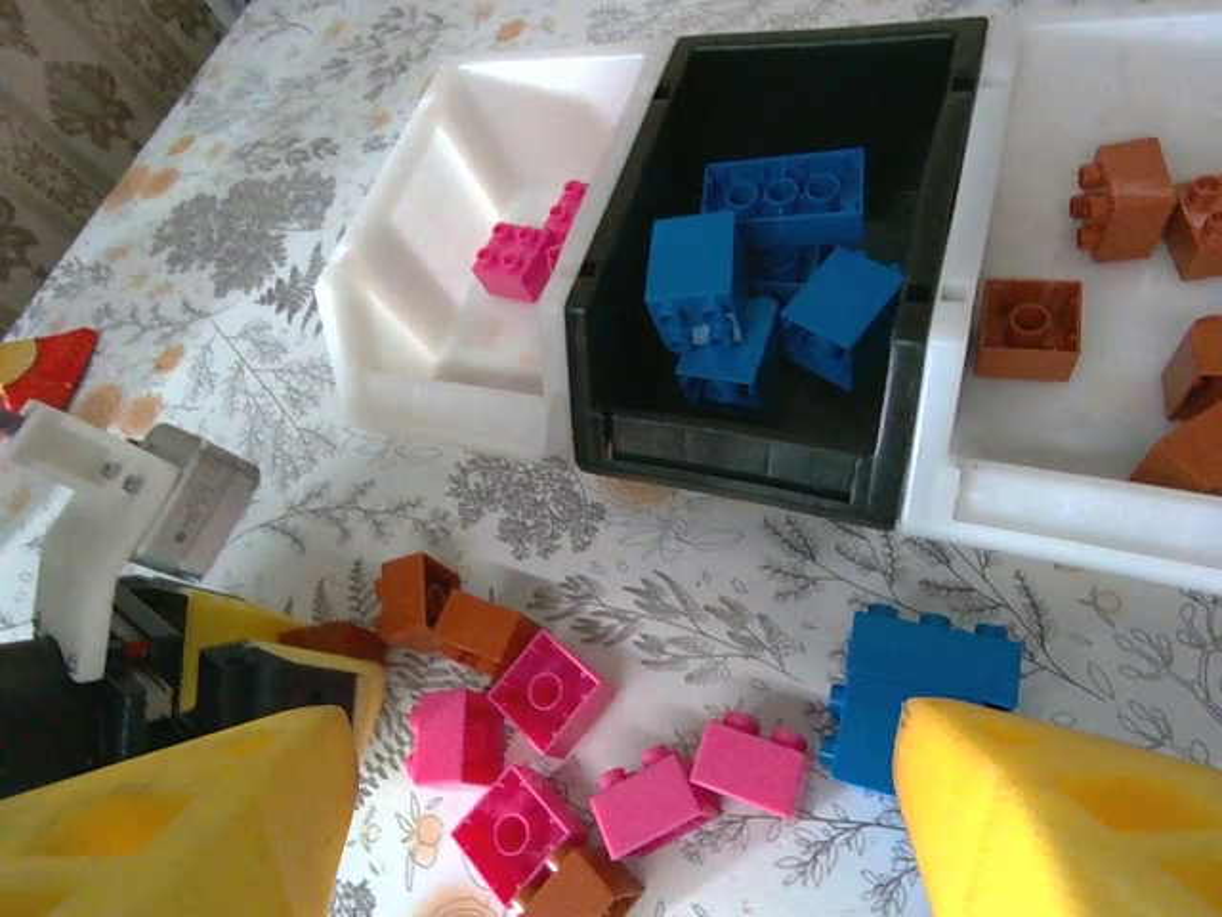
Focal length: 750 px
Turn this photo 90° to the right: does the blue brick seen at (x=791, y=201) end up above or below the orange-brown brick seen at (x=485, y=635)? below
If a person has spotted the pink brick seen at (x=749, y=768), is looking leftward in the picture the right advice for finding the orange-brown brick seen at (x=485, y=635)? yes
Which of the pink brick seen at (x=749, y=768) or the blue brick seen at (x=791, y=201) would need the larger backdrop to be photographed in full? the blue brick
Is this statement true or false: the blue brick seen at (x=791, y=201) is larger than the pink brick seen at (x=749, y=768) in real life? true
